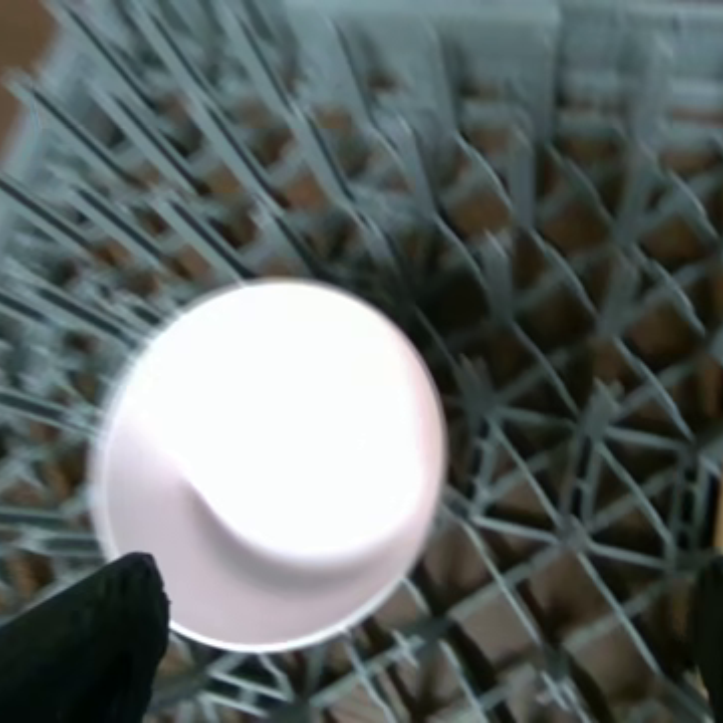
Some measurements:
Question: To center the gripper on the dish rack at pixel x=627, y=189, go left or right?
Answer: Right

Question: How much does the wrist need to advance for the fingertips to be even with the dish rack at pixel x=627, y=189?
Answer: 28.6 cm

